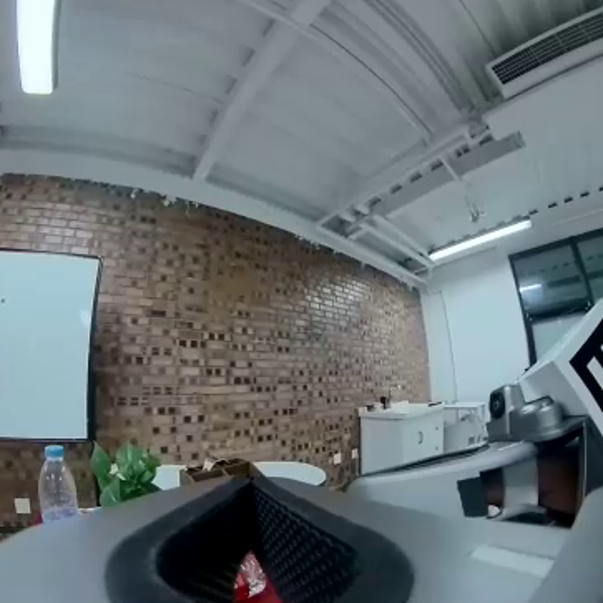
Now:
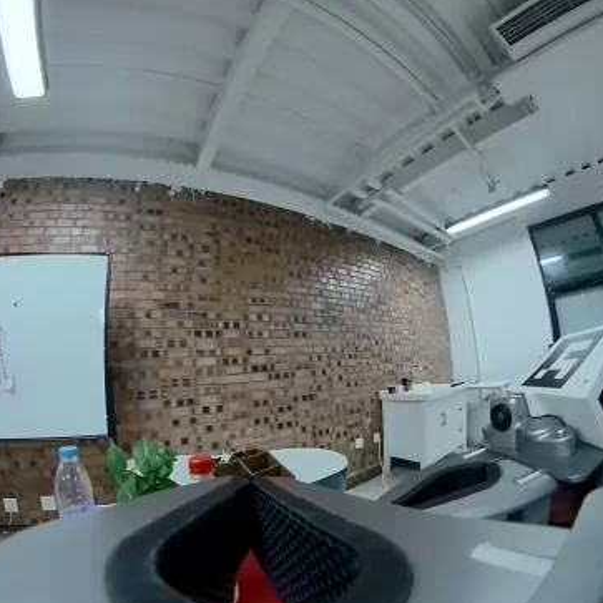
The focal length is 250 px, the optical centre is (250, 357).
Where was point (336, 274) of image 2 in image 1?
[321, 293]
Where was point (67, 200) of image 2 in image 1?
[62, 200]
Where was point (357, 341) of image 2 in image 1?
[339, 358]
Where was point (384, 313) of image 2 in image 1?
[365, 332]
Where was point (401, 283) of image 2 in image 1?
[383, 304]
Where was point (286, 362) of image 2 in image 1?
[268, 376]
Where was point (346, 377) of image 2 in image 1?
[326, 394]
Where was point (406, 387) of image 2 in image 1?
[384, 406]
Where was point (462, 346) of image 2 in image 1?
[440, 367]
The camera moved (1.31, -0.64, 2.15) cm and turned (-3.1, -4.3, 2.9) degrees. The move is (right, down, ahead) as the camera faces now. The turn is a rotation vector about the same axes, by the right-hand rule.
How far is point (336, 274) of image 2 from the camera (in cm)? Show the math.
Same point in image 1: (321, 293)
Lens distortion: small
Corrected for the turn = (321, 293) rotated by (3.1, 4.3, -2.9) degrees = (339, 272)
Parallax in x = 339 - 336 = 3 px, too small to triangulate
Depth by eye ≈ 216.3 cm
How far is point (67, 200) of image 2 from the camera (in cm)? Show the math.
Same point in image 1: (62, 200)
Lens distortion: too large to triangulate
Depth by eye ≈ 130.1 cm
